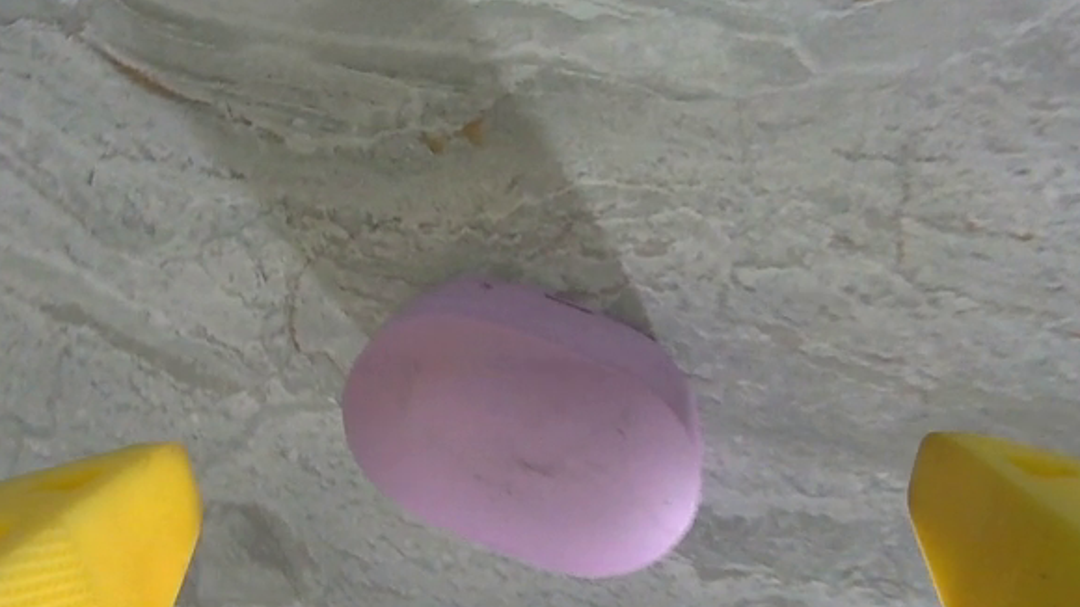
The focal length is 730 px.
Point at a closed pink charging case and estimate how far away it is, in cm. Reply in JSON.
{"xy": [524, 427], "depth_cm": 11.2}
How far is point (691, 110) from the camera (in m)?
0.12
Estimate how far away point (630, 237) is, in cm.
12.8
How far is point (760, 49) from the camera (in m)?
0.12
